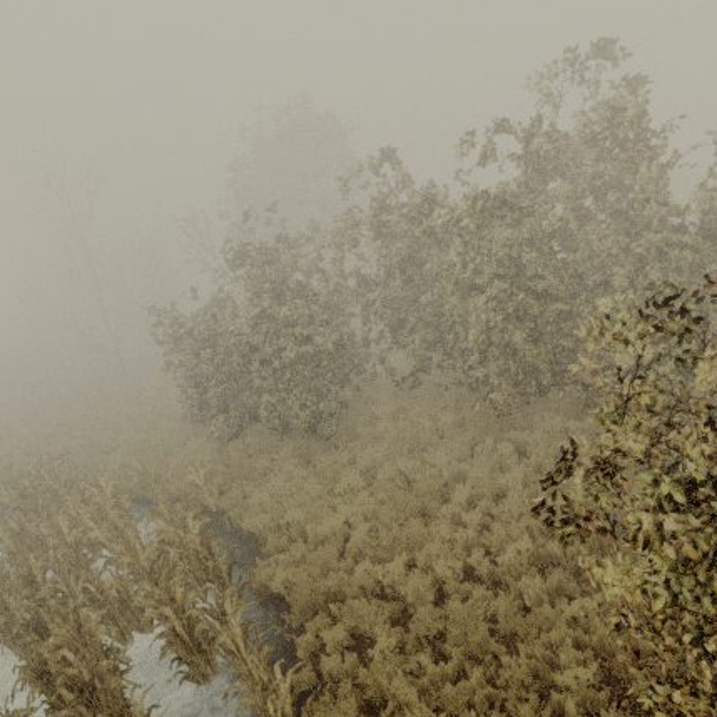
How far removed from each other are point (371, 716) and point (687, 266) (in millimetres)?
9763

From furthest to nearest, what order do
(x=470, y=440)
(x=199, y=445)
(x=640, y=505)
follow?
(x=199, y=445) > (x=470, y=440) > (x=640, y=505)

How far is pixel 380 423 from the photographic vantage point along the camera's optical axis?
47.2 feet

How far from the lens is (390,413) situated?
15554 mm

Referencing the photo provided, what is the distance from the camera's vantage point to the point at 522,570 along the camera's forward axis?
26.7 feet

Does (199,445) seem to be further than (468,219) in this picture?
Yes

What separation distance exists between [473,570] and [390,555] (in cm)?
144

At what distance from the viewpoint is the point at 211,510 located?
45.7 ft

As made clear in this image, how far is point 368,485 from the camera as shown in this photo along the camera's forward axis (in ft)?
40.6

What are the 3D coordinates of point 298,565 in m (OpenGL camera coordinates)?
(-1.02, -3.49, -9.37)

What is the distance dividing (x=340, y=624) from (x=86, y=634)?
376cm

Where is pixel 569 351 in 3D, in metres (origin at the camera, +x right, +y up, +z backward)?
(4.84, 0.19, -12.28)

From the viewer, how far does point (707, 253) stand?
34.2 ft

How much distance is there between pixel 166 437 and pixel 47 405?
2185 centimetres

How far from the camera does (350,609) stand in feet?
26.9

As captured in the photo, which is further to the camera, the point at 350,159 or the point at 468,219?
the point at 350,159

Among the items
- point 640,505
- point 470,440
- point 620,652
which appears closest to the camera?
point 640,505

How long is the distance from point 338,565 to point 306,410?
20.1 feet

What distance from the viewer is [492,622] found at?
7726 millimetres

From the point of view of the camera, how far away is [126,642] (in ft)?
32.8

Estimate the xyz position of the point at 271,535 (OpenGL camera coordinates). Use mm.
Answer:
(-1793, -3610, -11331)

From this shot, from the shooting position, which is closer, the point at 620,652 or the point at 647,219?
the point at 620,652

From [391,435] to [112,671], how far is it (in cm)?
749
